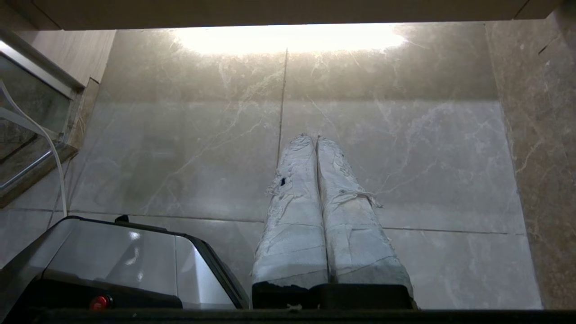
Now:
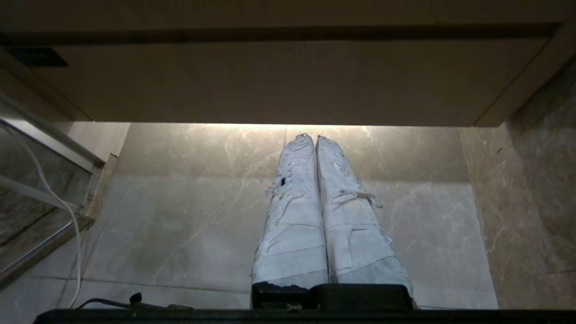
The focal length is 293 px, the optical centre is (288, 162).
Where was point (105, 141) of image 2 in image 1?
[82, 62]
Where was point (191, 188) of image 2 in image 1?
[183, 114]
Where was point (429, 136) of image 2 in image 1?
[452, 50]
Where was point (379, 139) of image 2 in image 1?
[394, 55]
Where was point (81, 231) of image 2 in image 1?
[63, 161]
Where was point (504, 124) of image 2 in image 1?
[552, 14]
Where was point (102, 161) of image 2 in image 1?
[82, 86]
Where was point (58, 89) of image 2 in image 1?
out of view
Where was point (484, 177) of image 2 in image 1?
[518, 88]
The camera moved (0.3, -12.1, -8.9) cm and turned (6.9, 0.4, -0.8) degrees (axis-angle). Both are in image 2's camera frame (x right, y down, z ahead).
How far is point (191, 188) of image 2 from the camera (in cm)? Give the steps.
In image 1: (183, 114)
Lens distortion: small
Without the rotation = (183, 114) rotated by (-6.9, -0.4, 0.8) degrees = (182, 148)
Parallax in y = 148 − 188 = -40 px
Pixels from centre = 148 − 162 = -14 px
Depth = (focal length × move down − pixels from centre × move ahead) / parallax = (293 × (-12.1) − (-14) × (-8.9)) / (-40) = (-3545.3 − 124.6) / (-40) = -3669.9 / (-40) = 91.7 cm
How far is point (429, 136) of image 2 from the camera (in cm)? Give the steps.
In image 1: (452, 50)
Lens distortion: small
Without the rotation = (452, 50) rotated by (-6.9, -0.4, 0.8) degrees = (445, 91)
Parallax in y = 91 − 136 = -45 px
Pixels from centre = 91 − 162 = -71 px
Depth = (focal length × move down − pixels from centre × move ahead) / parallax = (293 × (-12.1) − (-71) × (-8.9)) / (-45) = (-3545.3 − 631.9) / (-45) = -4177.2 / (-45) = 92.8 cm
